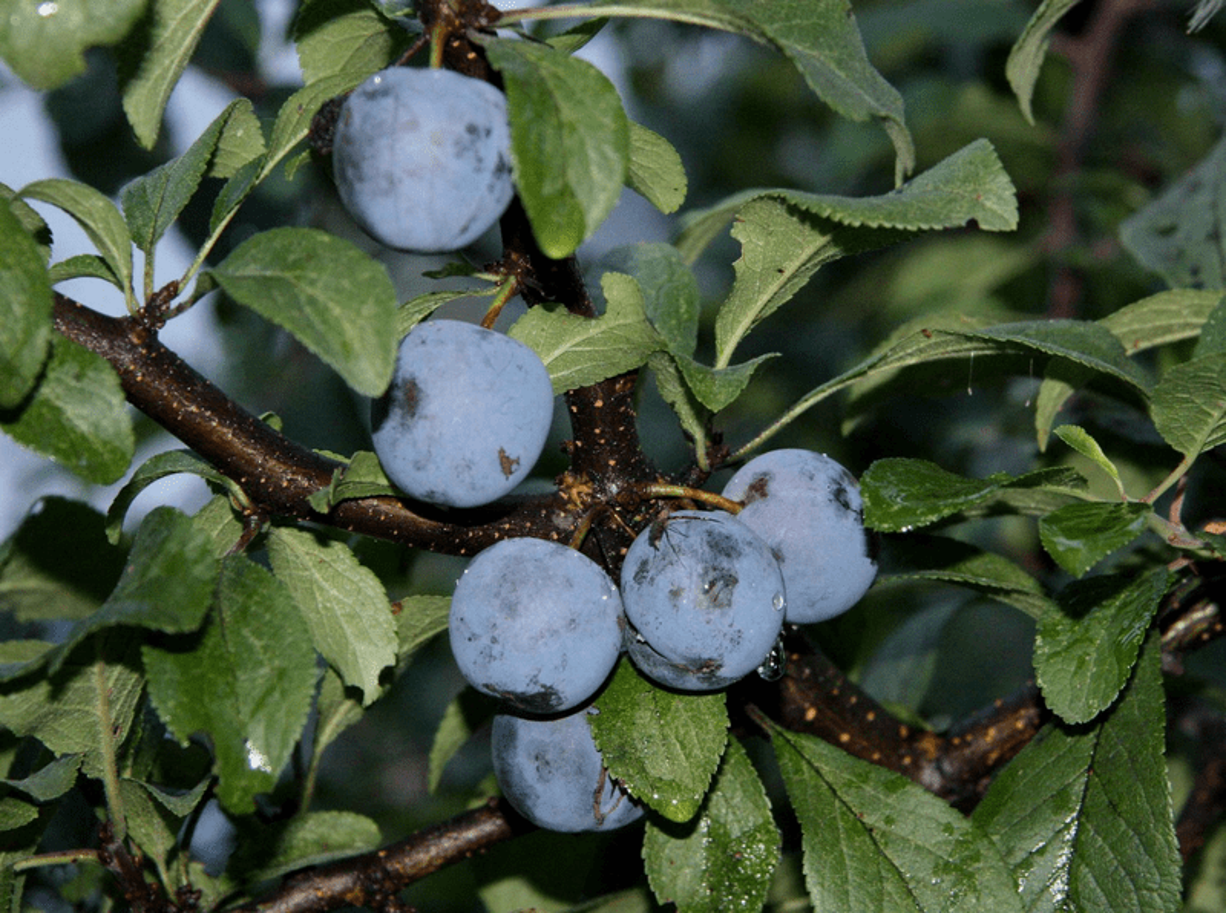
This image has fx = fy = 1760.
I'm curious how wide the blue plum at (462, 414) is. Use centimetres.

1.7 cm

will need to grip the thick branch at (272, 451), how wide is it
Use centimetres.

0.7 cm

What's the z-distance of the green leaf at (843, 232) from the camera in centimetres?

18.4 cm

